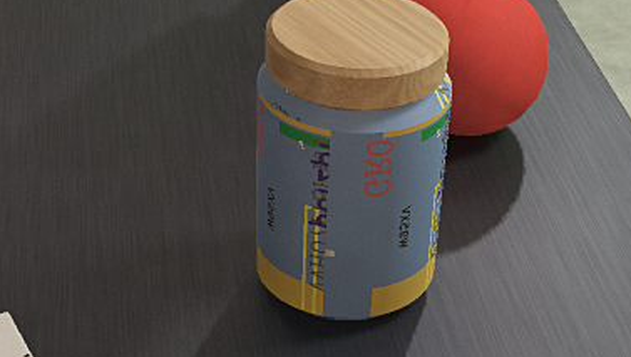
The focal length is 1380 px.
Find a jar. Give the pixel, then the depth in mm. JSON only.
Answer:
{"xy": [350, 151], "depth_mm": 429}

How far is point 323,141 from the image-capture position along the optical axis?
42.9 cm

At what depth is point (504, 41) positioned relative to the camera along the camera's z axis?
0.54 metres

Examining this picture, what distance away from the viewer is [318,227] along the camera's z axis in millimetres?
448

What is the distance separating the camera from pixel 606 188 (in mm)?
549

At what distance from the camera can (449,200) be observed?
53.8cm

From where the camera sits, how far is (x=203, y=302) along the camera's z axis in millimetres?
481

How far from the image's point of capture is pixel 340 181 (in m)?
0.44

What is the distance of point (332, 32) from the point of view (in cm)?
43.7
